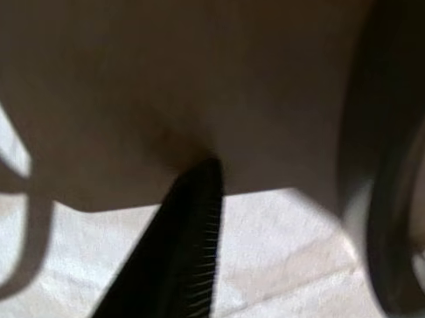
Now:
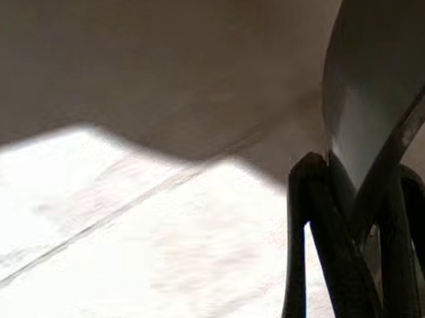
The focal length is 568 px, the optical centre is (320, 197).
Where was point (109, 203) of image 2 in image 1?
[294, 277]
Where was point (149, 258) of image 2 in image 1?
out of view
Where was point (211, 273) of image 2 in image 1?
out of view
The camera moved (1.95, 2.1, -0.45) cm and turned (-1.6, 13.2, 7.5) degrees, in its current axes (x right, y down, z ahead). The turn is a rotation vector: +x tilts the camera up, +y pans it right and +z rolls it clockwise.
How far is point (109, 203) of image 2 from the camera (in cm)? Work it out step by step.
In image 1: (294, 277)
Lens distortion: small
Corrected for the turn = (294, 277) rotated by (1.6, -13.2, -7.5) degrees = (170, 275)
Disparity in y = 275 - 203 = 72 px
Pixels from centre = 275 - 197 = 78 px
Depth = (focal length * move down - pixels from centre * move ahead) / disparity = (568 * 2.1 - 78 * (-0.45)) / 72 = (1192.8 - (-35.1)) / 72 = 1227.9 / 72 = 17.1 cm
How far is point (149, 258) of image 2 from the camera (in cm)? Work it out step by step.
In image 1: out of view, so can't triangulate
Estimated depth: about 20.3 cm
